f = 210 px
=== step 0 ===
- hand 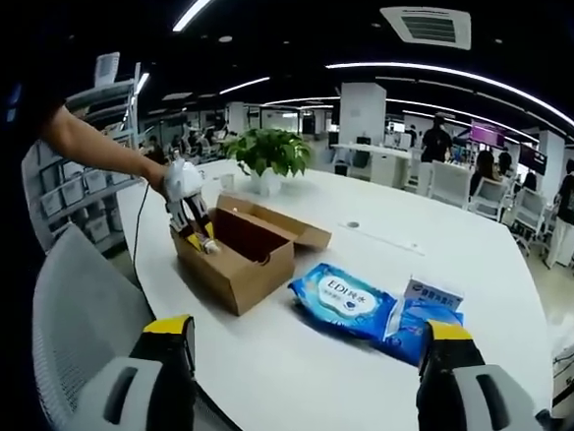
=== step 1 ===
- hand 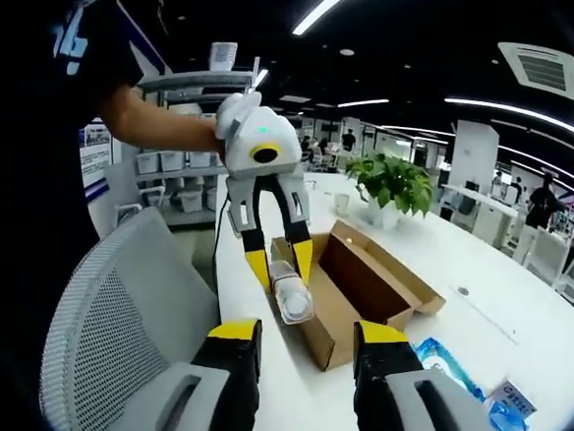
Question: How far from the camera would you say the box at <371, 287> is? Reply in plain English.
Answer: Estimated at 360 millimetres.

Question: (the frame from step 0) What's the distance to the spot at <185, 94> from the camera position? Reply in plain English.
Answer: Looks like 4740 millimetres.

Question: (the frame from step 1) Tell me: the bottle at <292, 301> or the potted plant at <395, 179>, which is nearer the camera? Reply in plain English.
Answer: It's the bottle.

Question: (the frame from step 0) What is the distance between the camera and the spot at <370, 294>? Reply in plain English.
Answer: About 333 millimetres from the camera.

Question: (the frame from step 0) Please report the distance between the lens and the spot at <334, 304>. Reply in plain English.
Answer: The spot at <334, 304> sits about 314 millimetres away.

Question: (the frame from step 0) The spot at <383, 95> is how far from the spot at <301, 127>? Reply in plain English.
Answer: Around 2599 millimetres.

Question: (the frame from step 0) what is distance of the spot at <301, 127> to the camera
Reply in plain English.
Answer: Its depth is about 5429 millimetres.

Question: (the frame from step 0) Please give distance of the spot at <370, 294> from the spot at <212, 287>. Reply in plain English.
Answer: Around 295 millimetres, point to point.

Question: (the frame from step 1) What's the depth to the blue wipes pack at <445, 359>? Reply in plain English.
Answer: Around 198 millimetres.

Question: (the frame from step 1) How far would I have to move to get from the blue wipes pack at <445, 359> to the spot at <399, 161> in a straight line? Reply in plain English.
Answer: They're about 660 millimetres apart.

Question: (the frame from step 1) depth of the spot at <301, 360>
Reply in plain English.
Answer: 270 millimetres.

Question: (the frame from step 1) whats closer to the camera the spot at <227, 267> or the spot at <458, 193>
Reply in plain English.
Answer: The spot at <227, 267> is closer.

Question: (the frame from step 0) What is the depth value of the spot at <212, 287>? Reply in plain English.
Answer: Roughly 368 millimetres.

